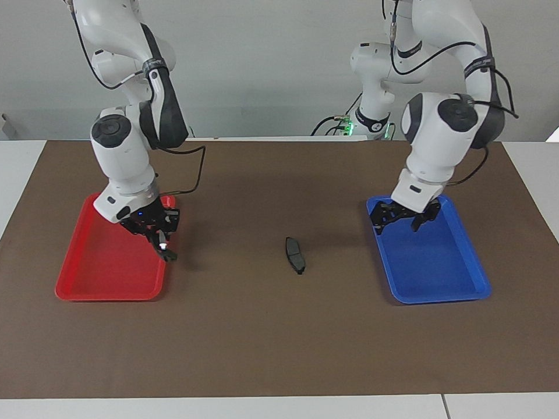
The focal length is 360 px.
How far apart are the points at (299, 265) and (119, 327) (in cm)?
47.6
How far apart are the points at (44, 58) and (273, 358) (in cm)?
165.1
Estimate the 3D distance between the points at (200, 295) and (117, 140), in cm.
46.6
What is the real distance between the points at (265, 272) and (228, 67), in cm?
113.6
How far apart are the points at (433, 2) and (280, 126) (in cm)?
134.2
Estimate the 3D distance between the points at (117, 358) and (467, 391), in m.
0.79
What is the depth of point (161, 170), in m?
1.17
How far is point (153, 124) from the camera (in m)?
0.69
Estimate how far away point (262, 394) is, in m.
0.79
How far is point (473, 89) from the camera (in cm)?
71.5
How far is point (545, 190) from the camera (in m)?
1.15
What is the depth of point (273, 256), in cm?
98.8
